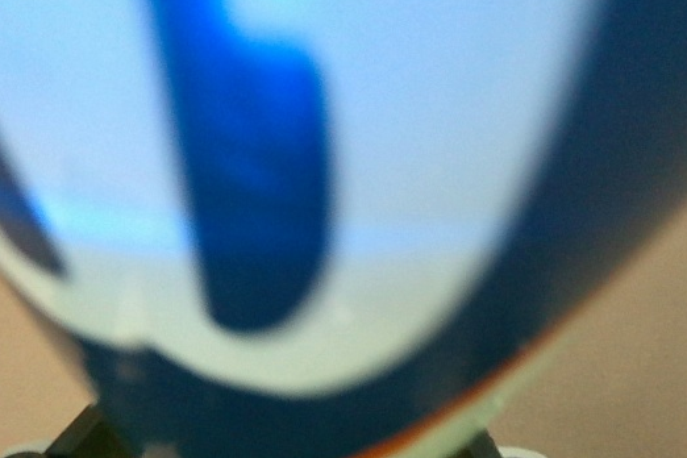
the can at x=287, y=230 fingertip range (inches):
2.6
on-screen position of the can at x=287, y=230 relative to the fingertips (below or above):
above
